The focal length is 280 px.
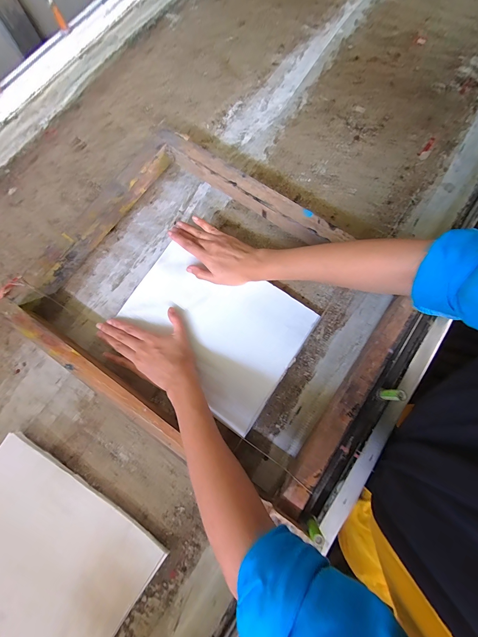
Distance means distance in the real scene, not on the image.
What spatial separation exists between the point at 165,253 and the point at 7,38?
34.07 inches

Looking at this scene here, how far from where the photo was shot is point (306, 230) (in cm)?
43.0

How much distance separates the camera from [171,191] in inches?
19.64

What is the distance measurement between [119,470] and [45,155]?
22.55 inches

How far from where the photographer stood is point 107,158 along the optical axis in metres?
0.52

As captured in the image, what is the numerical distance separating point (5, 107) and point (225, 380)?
66.0 cm

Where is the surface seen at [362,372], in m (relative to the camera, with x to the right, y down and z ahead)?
(0.167, 0.073, 0.374)

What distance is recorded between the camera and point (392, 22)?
585mm

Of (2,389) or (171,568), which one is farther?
(2,389)

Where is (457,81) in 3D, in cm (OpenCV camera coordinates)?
(43.7, -47.3, 55.4)

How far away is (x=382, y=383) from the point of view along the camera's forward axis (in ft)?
1.26

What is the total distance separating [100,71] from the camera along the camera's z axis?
572mm

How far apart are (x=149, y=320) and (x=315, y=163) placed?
1.347ft

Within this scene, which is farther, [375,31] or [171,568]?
[375,31]

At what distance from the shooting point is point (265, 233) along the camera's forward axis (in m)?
0.48

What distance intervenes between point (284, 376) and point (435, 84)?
2.158 feet

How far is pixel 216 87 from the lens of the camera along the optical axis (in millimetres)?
553

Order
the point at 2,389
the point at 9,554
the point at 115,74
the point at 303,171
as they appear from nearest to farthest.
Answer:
the point at 9,554, the point at 2,389, the point at 303,171, the point at 115,74

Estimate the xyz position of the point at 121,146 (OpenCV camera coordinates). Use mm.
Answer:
(-224, -326, 524)

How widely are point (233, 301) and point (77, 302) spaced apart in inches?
10.19

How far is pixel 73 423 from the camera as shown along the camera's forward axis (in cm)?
41.0

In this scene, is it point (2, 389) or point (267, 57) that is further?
point (267, 57)

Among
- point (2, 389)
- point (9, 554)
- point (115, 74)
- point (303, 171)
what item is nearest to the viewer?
point (9, 554)
